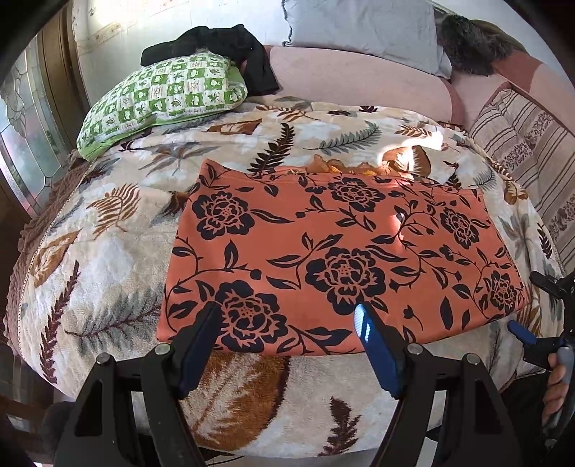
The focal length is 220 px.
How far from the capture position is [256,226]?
9.36 inches

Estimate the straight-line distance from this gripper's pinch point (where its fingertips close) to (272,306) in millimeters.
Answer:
55

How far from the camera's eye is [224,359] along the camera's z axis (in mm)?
177

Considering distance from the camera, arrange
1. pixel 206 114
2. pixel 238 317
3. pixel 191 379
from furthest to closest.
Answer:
pixel 206 114 > pixel 238 317 > pixel 191 379

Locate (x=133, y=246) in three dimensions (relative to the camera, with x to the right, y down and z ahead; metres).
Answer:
(-0.201, -0.001, 0.239)

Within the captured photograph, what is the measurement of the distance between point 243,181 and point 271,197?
0.05 meters

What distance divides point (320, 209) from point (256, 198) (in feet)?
0.27

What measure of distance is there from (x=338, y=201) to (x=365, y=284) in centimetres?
11.7

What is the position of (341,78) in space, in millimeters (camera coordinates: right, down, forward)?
(158, -489, 490)

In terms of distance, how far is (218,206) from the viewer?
25.6 cm

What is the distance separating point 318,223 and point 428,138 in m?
0.51

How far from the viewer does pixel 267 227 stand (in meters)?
0.24

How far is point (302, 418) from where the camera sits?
151mm

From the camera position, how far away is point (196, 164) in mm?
364

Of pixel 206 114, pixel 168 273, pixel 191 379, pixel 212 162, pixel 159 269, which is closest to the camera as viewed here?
pixel 191 379

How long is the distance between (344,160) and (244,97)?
311 mm

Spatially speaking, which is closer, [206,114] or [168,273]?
[168,273]

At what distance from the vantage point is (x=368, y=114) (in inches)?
20.00

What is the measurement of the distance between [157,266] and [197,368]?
0.20 m

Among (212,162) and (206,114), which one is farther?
(206,114)

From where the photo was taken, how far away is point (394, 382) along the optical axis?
62 millimetres

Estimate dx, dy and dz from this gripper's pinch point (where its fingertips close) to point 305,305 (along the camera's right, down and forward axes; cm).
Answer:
(1.6, 1.5, 5.1)

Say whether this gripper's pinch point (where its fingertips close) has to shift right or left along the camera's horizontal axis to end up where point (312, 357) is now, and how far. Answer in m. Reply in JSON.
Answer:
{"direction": "right", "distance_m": 0.023}

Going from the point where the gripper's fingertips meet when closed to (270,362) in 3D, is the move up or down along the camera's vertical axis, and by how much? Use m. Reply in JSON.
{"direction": "down", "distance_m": 0.068}

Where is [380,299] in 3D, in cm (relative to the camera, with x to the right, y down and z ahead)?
(8.5, 4.8, 18.4)

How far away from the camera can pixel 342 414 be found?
0.495 ft

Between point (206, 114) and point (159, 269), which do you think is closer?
point (159, 269)
